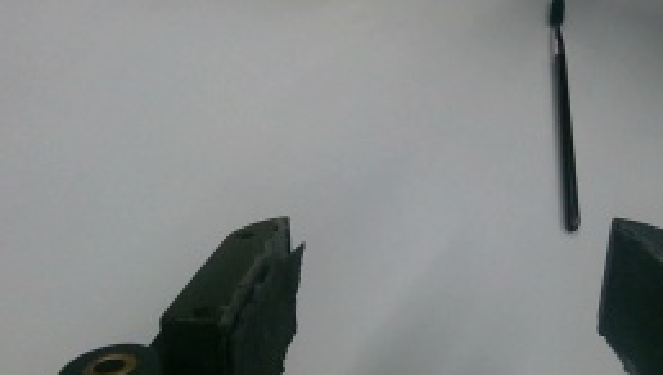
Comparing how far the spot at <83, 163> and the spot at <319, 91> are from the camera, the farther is the spot at <319, 91>.
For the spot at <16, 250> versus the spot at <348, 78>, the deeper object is the spot at <348, 78>.
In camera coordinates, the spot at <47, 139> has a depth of 231 mm.
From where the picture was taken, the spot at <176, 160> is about 228 mm away.
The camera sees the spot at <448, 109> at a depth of 257 mm.
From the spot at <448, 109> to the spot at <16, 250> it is 180 mm.
